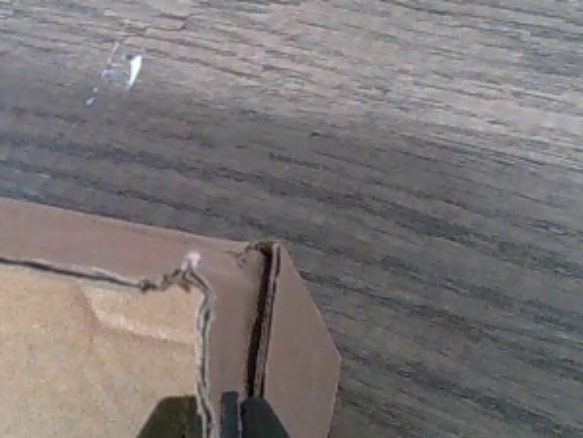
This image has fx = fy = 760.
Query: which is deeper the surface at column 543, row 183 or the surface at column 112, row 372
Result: The surface at column 543, row 183.
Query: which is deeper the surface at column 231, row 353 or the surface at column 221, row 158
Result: The surface at column 221, row 158.
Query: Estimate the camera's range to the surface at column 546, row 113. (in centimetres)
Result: 20.9 cm.
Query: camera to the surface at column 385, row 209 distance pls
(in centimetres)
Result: 20.8 cm.
